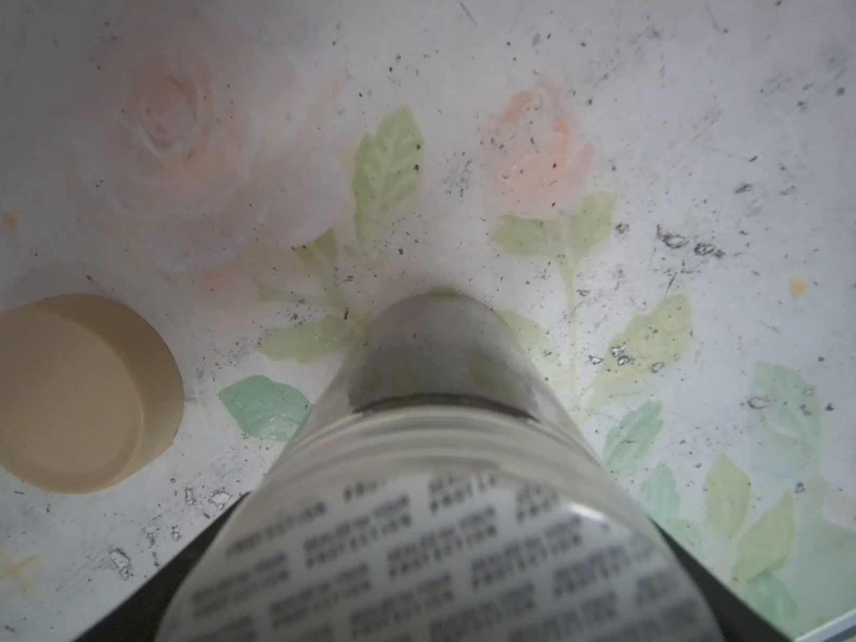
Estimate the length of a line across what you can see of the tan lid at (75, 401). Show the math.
Real span ≈ 8.0 cm
Opposite edges: (40, 301), (106, 486)
Span in the image = √((106 - 40)² + (486 - 301)²) = 196 px
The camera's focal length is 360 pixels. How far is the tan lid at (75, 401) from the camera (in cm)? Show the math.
Depth = focal length · real span / span in the image = 360 · 8.0 / 196 = 14.7 cm
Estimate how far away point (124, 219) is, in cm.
15.7
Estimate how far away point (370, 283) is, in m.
0.160
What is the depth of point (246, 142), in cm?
15.0
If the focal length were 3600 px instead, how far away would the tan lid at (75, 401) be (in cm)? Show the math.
Depth = focal length · real span / span in the image = 3600 · 8.0 / 196 = 146.9 cm
